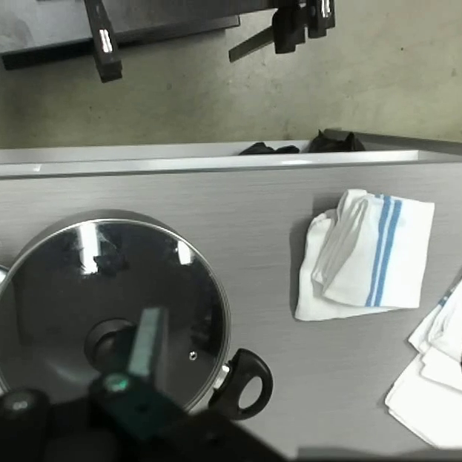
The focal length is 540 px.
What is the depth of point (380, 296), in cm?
71.7
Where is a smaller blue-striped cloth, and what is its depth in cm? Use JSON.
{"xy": [368, 275], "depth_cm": 69.9}
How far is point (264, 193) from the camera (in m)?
0.672
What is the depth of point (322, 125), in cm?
165.4
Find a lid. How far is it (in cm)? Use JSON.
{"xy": [113, 268], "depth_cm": 56.1}
